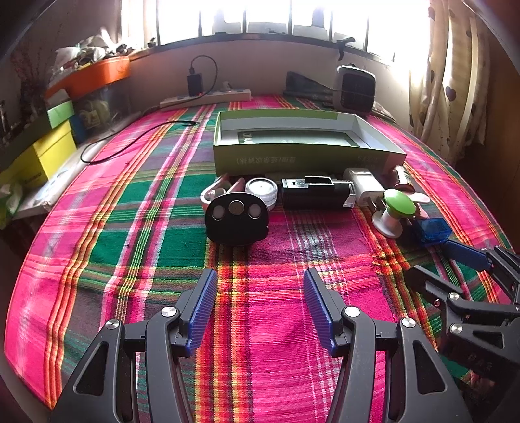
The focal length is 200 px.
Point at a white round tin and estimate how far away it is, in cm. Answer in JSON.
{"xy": [261, 189], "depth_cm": 16.4}
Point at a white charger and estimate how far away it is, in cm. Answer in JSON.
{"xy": [362, 184], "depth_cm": 17.1}
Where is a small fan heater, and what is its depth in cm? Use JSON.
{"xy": [356, 86], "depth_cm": 37.7}
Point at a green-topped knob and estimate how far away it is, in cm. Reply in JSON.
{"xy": [395, 208], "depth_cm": 13.3}
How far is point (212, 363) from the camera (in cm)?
8.7
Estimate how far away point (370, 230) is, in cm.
15.6
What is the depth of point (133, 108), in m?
0.508
